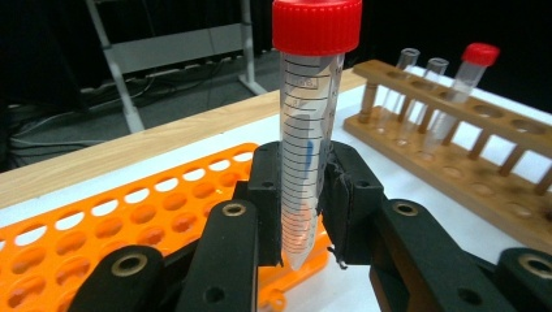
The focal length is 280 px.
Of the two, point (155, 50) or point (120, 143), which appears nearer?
point (120, 143)

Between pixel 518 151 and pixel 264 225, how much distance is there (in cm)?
29.0

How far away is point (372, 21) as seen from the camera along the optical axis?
119.6cm

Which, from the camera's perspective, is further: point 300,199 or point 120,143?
point 120,143

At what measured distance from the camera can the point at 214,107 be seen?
1673 millimetres

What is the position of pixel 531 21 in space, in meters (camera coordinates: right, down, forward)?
(0.672, -0.356, 0.740)

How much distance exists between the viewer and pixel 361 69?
0.308 metres

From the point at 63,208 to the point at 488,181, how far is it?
36.4 centimetres

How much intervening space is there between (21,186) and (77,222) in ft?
0.570

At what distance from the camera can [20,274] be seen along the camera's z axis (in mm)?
163

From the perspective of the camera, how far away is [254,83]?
1.837 m

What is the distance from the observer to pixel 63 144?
4.563 feet

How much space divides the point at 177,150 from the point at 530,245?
0.348m

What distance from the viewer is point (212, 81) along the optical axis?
195.0 centimetres

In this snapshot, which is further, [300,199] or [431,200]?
[431,200]

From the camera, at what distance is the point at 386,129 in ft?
1.114

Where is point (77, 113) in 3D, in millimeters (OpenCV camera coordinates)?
(-1147, -248, 1620)
